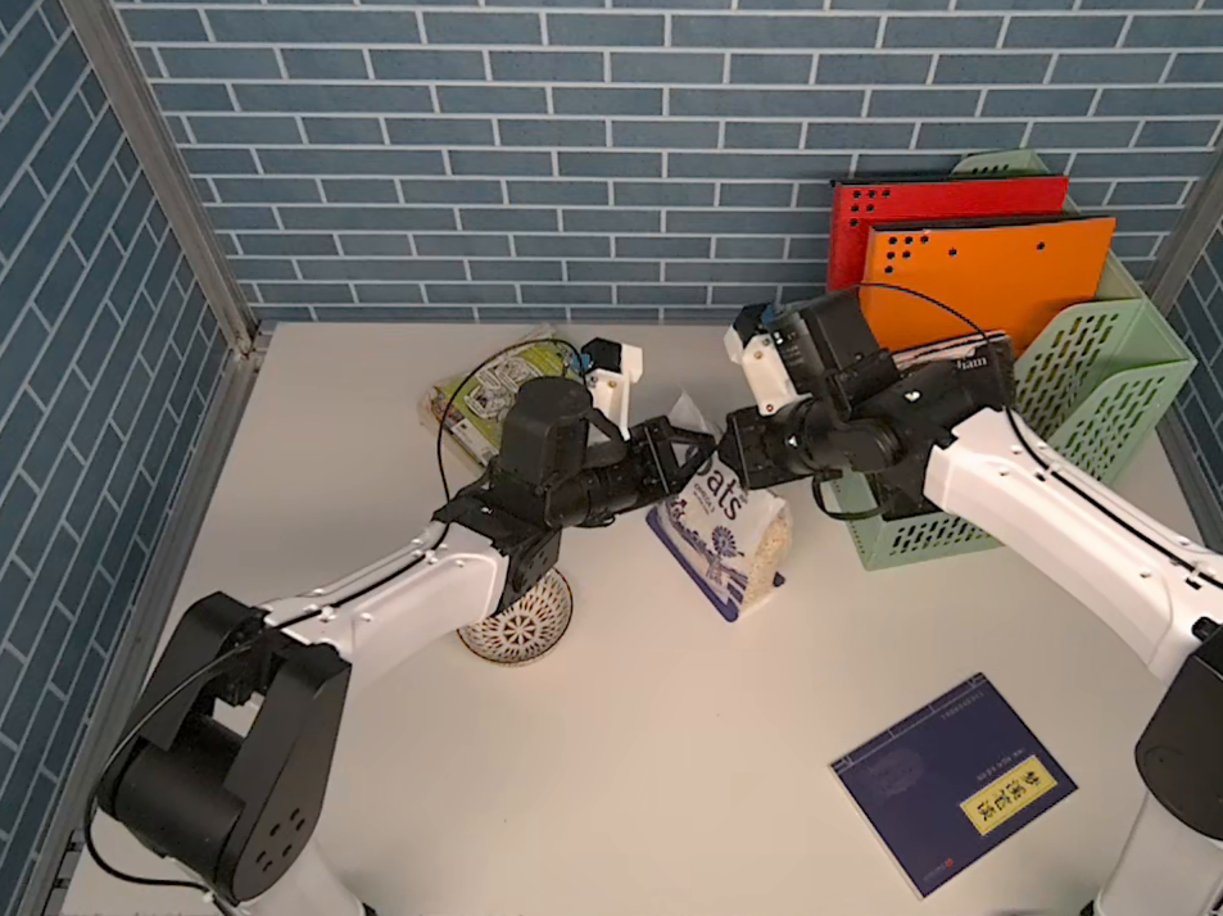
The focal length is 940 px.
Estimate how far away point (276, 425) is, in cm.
112.8
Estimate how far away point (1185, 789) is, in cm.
50.6
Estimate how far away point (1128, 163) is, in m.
1.080
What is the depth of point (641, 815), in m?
0.845
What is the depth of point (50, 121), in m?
0.883
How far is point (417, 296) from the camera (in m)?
1.236
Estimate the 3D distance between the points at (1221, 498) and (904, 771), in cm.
55.9
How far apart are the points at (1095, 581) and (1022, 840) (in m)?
0.427
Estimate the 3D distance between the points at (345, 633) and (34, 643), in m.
0.538
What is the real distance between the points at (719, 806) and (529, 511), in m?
0.355
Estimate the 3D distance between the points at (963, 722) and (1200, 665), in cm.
47.7
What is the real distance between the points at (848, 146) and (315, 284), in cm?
69.0
